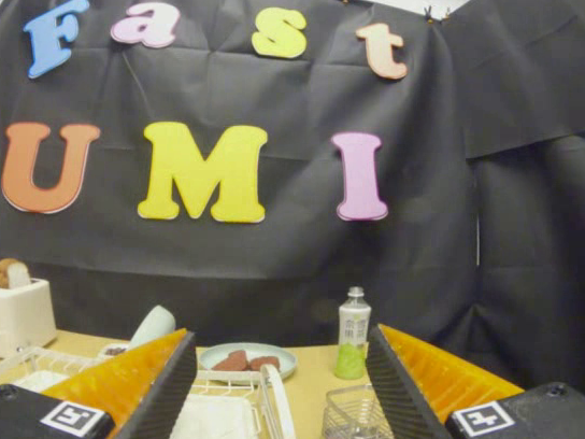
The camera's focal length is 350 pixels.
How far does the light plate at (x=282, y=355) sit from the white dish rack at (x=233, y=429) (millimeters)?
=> 329 mm
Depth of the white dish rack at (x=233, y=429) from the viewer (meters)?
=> 0.378 m
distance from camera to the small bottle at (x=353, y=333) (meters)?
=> 0.608 m
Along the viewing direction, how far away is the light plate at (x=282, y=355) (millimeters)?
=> 703 mm
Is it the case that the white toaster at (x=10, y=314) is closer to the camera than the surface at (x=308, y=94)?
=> Yes
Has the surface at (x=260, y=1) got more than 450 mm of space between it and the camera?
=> Yes
